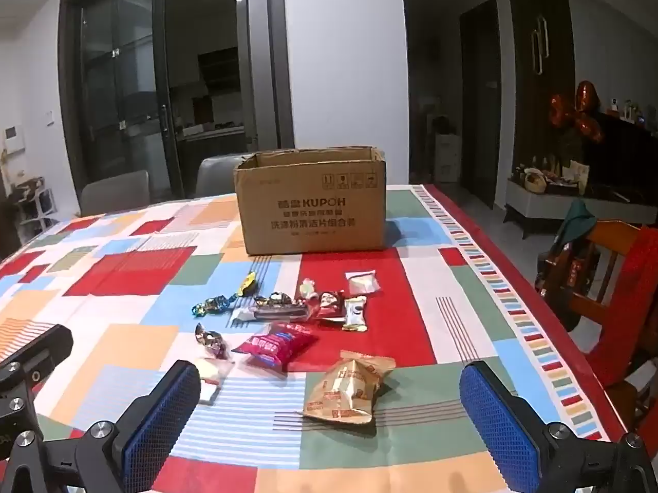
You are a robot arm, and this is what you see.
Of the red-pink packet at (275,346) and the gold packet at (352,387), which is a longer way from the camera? The more distant is the red-pink packet.
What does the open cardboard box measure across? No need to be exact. 9 inches wide.
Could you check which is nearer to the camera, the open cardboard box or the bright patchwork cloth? Pretty sure it's the bright patchwork cloth.
